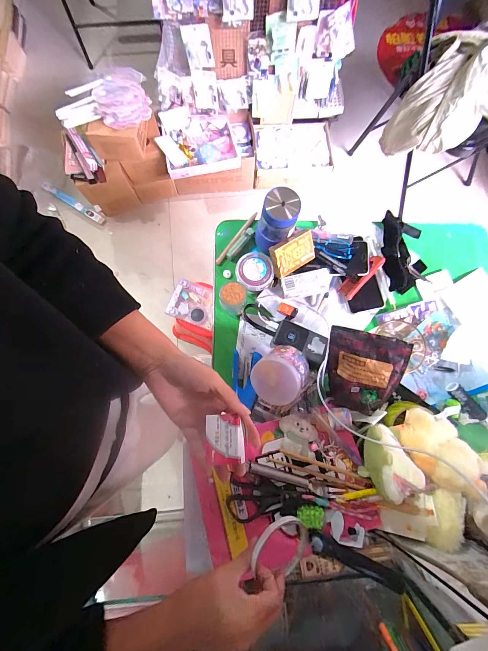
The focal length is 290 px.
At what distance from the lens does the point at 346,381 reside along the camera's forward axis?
19.38 inches

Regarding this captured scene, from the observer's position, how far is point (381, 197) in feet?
4.35

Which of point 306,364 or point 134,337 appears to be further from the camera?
point 306,364

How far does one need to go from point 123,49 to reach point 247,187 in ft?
3.84

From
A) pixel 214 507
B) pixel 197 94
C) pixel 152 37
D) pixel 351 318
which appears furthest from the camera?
pixel 152 37

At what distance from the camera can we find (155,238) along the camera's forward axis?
1.40m

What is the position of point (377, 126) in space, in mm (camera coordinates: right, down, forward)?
(648, -965, 1403)

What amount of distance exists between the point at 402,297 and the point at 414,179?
1.07 metres

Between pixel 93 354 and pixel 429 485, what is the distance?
0.55 meters

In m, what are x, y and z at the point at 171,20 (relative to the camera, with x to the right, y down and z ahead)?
(-0.244, -1.031, 0.981)

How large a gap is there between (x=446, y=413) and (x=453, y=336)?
157 mm

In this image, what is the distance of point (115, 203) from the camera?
130.6cm

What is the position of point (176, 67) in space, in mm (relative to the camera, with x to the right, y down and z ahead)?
(-257, -989, 1112)

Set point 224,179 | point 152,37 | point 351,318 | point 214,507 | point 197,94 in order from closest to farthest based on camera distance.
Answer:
point 214,507 → point 351,318 → point 197,94 → point 224,179 → point 152,37

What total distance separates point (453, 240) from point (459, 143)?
0.80 metres

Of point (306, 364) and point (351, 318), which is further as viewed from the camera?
point (351, 318)

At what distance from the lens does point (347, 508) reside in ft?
1.58

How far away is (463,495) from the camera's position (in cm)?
47.7

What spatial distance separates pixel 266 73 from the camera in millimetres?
1151

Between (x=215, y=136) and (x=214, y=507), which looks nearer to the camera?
(x=214, y=507)

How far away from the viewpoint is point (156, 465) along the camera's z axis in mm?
1194

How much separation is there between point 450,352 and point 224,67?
4.144 feet

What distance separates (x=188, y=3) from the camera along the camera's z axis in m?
0.94
